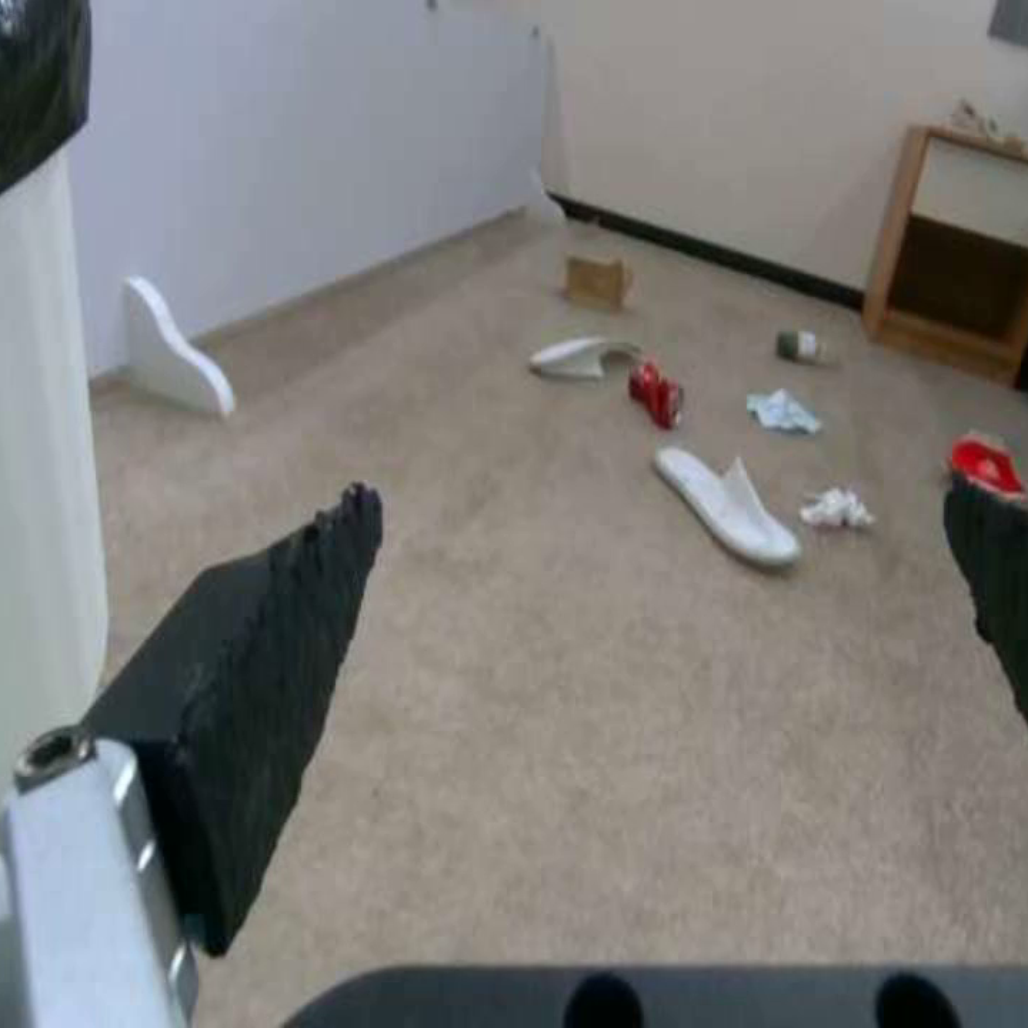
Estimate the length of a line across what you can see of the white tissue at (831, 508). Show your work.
True size ≈ 9.7 cm
Endpoints: (803, 508), (867, 508)
Apparent size = 867 - 803 = 64 px
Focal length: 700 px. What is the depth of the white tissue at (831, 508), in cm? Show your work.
Distance = focal length × true size / apparent size = 700 × 9.7 / 64 = 106.1 cm
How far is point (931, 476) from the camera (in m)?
1.291
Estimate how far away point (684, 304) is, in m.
1.843
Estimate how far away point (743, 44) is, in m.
2.112
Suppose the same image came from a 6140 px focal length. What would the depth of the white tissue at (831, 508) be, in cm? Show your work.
Distance = focal length × true size / apparent size = 6140 × 9.7 / 64 = 930.6 cm
